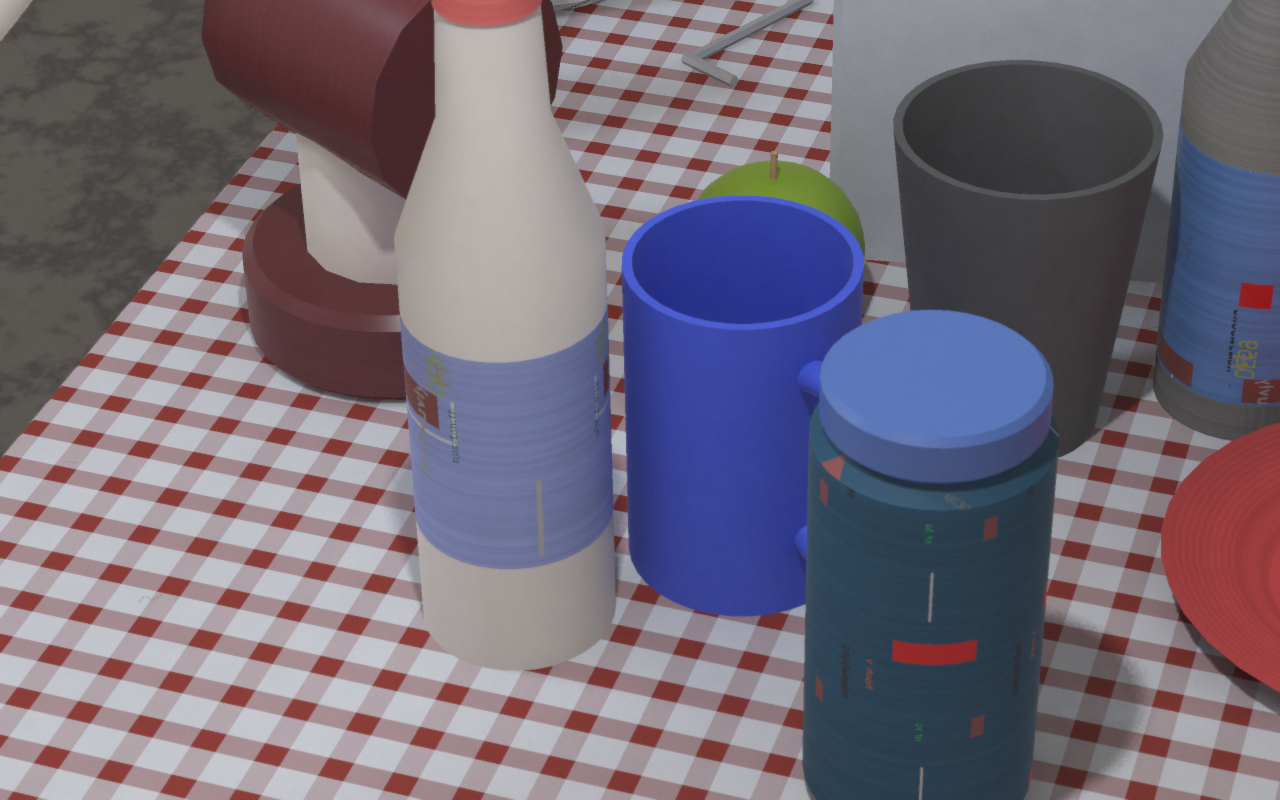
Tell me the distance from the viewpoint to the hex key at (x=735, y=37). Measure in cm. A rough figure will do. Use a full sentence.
The depth of the hex key at (x=735, y=37) is 121 cm.
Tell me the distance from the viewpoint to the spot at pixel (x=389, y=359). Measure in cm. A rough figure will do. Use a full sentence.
The depth of the spot at pixel (x=389, y=359) is 101 cm.
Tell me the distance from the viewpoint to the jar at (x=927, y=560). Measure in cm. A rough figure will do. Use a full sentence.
The depth of the jar at (x=927, y=560) is 78 cm.
